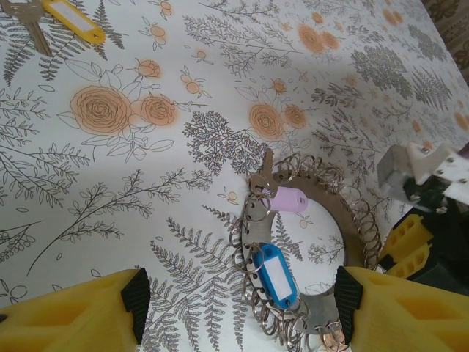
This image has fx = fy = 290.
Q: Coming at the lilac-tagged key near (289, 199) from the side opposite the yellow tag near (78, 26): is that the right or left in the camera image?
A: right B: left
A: A: right
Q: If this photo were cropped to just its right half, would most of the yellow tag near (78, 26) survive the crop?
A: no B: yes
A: A: no
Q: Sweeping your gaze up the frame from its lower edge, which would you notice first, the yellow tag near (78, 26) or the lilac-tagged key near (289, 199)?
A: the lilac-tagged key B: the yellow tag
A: A: the lilac-tagged key
